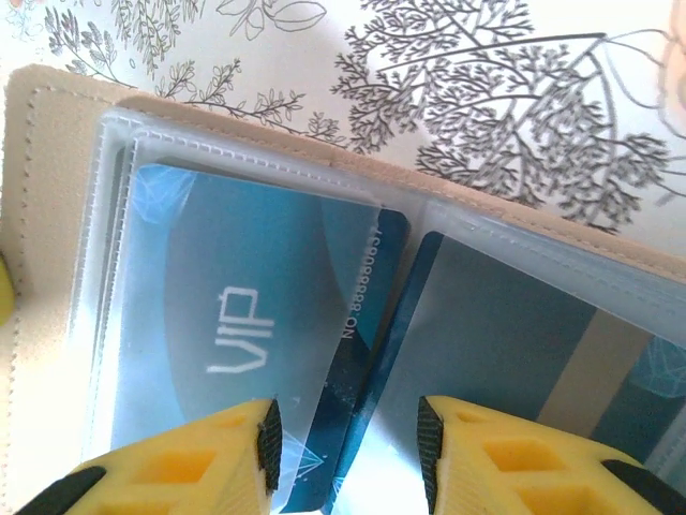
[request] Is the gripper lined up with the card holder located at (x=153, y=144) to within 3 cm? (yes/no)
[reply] no
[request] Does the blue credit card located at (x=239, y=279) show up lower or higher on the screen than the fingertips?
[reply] higher
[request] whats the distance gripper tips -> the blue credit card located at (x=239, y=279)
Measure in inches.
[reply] 1.6 in
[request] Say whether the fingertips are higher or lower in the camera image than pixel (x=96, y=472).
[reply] higher
